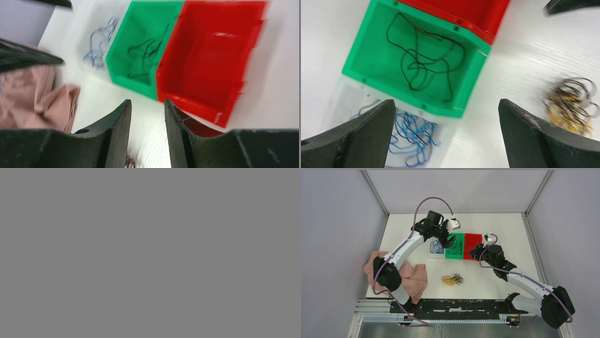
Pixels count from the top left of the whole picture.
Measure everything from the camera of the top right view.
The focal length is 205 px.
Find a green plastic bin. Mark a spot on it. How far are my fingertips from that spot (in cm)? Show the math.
Where the fingertips would meet: at (446, 102), depth ≈ 14.9 cm
Green plastic bin: at (369, 60), depth ≈ 31.4 cm
Forward = object depth − fingertip depth = 31.4 − 14.9 = 16.5 cm
Right of the fingertips ≈ -12.0 cm
Down from the fingertips ≈ -4.5 cm
Total distance = √(forward² + right² + down²) = √(16.5² + (-12.0)² + (-4.5)²) = 20.9 cm
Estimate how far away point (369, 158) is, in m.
0.100
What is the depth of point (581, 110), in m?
0.332
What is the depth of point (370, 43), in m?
0.301
